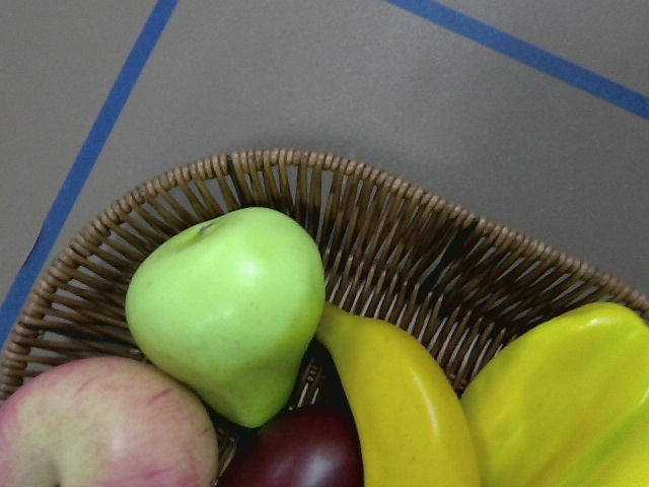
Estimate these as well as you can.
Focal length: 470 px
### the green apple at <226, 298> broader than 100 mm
No.

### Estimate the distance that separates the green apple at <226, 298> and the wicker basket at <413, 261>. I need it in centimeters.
9.2

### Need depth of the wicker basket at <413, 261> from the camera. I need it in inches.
8.4

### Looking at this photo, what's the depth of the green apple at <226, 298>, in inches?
6.2

